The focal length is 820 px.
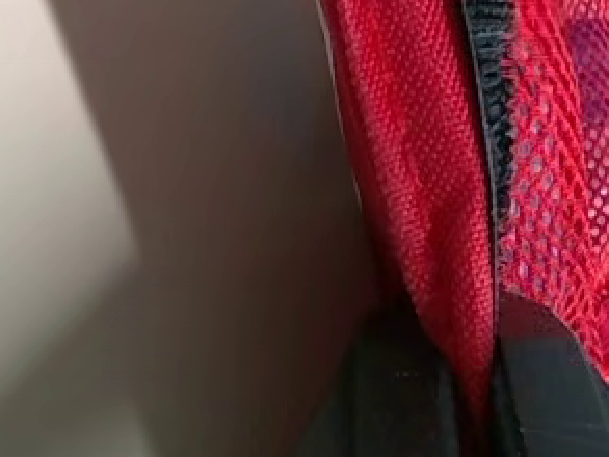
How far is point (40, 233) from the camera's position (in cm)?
8.6

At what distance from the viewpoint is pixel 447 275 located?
0.071 metres

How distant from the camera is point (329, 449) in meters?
0.065

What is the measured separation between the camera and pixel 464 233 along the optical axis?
2.78 inches

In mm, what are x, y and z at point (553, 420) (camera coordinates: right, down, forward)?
(20, 16, 65)

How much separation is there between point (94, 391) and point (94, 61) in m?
0.037

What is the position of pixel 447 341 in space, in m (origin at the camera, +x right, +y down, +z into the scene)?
(0.013, 0.010, 0.071)

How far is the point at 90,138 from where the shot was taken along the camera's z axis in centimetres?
9.3

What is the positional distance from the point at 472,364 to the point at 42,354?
0.042 metres

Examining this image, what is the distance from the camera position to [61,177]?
89 millimetres

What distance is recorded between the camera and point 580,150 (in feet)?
0.435

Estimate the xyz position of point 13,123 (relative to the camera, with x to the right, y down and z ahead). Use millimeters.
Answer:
(-30, -11, 87)

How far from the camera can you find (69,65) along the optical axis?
93 mm

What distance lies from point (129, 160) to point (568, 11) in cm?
9.0

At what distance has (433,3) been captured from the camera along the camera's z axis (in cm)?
7.4
